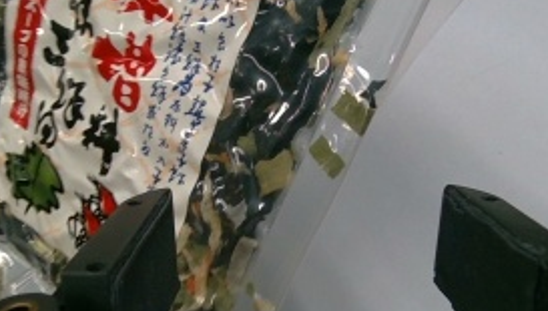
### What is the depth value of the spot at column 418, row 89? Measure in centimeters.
Roughly 25.4 centimeters.

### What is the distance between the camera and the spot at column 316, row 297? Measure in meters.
The camera is 0.182 meters from the spot at column 316, row 297.

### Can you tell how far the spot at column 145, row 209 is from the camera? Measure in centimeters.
Approximately 9.1 centimeters.

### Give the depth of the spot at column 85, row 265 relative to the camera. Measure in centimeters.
The depth is 6.8 centimeters.

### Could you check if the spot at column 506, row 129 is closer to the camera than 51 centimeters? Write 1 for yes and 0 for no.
1

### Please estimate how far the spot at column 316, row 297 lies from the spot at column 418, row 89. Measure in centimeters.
Roughly 13.8 centimeters.

